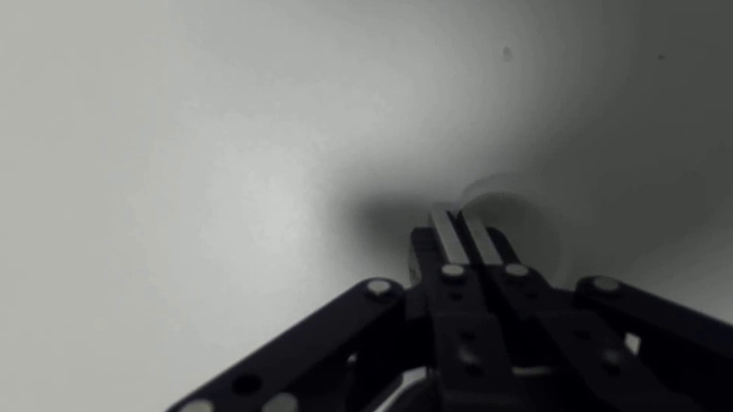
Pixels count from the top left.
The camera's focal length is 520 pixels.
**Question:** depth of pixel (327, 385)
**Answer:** 10.1 cm.

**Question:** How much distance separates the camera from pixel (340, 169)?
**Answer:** 17.1 cm.

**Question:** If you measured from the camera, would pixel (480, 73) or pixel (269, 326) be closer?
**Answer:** Pixel (480, 73).

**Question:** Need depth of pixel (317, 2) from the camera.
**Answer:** 15.9 cm.

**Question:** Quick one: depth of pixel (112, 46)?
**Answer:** 16.6 cm.

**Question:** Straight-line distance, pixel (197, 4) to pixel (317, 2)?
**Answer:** 3.8 cm.

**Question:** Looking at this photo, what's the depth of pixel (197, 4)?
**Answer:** 16.2 cm.

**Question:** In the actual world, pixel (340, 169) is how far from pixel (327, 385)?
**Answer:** 8.4 cm.

